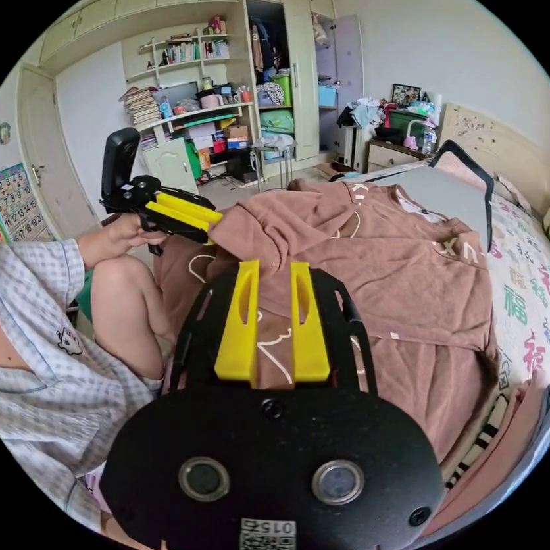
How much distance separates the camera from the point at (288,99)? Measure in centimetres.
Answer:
164.8
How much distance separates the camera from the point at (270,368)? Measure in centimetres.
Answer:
22.2
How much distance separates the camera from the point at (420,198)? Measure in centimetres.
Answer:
54.7
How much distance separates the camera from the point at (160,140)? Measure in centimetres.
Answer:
136.4
